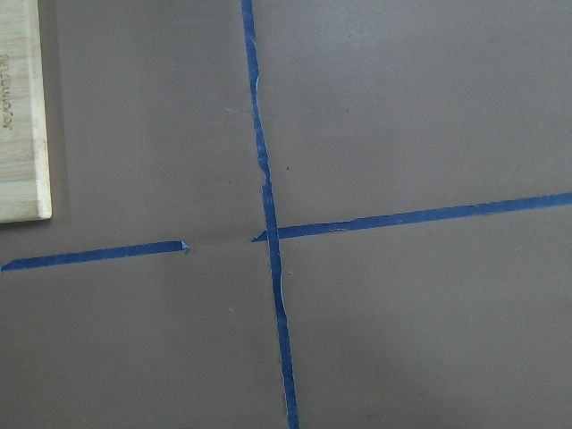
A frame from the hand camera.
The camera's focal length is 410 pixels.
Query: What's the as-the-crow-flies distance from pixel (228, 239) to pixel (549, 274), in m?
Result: 0.282
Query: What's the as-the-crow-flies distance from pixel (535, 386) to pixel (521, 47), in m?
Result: 0.294
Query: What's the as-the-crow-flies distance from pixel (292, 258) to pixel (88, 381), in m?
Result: 0.229
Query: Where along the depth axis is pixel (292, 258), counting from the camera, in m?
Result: 0.375
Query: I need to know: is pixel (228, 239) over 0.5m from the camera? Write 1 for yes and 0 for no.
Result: 0
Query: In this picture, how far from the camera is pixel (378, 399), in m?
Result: 0.367
